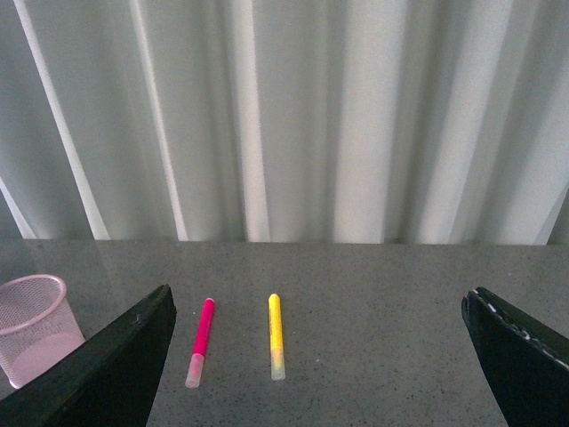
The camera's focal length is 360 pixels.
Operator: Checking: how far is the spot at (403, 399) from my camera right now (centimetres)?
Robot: 37.7 centimetres.
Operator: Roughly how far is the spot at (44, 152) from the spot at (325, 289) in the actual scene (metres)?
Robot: 0.541 metres.
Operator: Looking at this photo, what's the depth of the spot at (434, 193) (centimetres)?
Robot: 59.9 centimetres.
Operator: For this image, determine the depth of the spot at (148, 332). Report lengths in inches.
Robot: 3.3 inches.
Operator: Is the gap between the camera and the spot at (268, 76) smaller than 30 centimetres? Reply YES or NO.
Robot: NO.
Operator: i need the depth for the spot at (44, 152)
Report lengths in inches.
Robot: 24.4 inches.
